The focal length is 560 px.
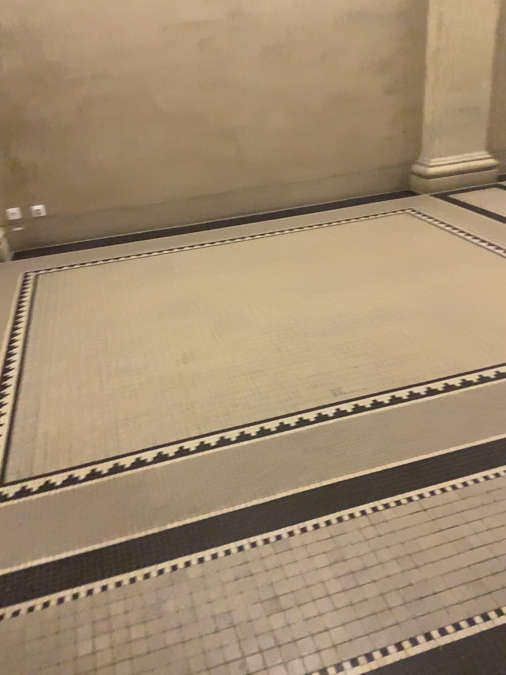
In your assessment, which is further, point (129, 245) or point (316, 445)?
point (129, 245)

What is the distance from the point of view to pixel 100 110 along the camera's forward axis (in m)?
4.23

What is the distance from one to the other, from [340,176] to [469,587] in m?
4.08

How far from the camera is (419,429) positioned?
207 cm

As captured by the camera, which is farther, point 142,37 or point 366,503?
point 142,37

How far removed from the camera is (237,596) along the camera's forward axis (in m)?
1.51

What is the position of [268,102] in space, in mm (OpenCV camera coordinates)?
(138, -1850, 4543)

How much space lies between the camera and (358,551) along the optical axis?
1.61 meters

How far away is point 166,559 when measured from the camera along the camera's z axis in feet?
5.36

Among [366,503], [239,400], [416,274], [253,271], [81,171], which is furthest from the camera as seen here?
[81,171]

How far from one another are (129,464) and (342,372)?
1.00m

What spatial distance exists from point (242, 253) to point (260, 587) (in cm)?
279

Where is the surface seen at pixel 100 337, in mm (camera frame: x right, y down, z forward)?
(-805, 39, 2959)

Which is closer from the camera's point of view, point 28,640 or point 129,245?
point 28,640

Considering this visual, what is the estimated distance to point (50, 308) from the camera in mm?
3369

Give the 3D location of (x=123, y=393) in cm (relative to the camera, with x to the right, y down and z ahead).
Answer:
(-56, 28, 246)

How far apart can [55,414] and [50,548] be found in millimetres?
760

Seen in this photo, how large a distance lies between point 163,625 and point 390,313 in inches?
77.1

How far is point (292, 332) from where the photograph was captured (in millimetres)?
2834

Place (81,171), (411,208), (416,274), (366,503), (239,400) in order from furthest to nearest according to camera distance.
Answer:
(411,208), (81,171), (416,274), (239,400), (366,503)

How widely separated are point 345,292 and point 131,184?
7.28ft

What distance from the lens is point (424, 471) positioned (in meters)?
1.86

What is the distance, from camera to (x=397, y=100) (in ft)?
16.1
